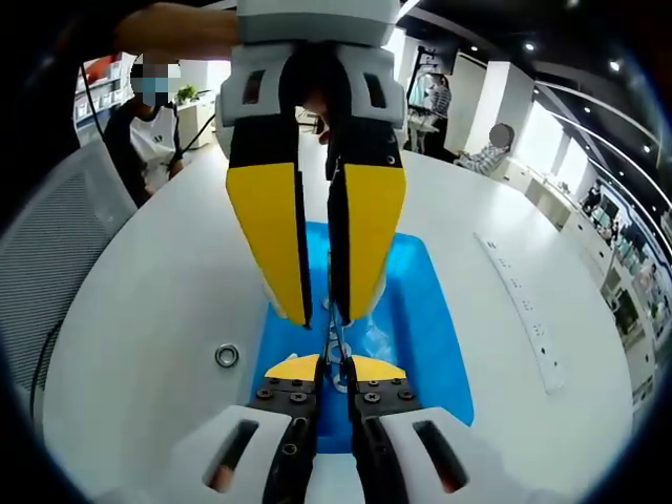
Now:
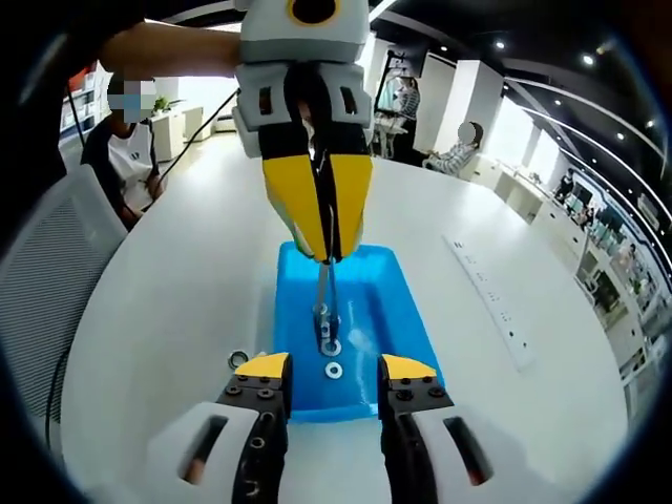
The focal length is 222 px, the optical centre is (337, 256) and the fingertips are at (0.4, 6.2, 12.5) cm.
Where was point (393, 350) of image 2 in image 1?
[411, 358]
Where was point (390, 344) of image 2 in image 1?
[410, 352]
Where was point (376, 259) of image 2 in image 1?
[403, 251]
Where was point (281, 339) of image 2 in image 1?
[274, 336]
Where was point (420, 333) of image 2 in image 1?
[450, 341]
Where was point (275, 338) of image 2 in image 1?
[264, 334]
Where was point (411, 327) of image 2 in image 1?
[439, 333]
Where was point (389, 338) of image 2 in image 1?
[410, 344]
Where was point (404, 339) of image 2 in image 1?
[428, 347]
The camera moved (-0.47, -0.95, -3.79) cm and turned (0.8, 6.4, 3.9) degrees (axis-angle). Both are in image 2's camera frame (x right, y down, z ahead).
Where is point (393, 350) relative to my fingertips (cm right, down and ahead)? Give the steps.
Match in image 1: (411, 358)
Lens distortion: too large to triangulate
Depth ~ 19.8 cm
Right of the camera ~ 5.4 cm
Down from the camera ~ 9.1 cm
From the fingertips = (right, down, depth) - fingertips = (5.4, 9.1, 19.8) - (0.4, 6.2, 12.5) = (5.0, 2.9, 7.3) cm
Would closing now pinch that exact spot? no
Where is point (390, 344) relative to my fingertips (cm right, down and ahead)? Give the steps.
Match in image 1: (410, 352)
Lens distortion: too large to triangulate
Depth ~ 20.3 cm
Right of the camera ~ 5.2 cm
Down from the camera ~ 8.8 cm
From the fingertips = (right, down, depth) - fingertips = (5.2, 8.8, 20.3) - (0.4, 6.2, 12.5) = (4.8, 2.6, 7.8) cm
Would closing now pinch that exact spot? no
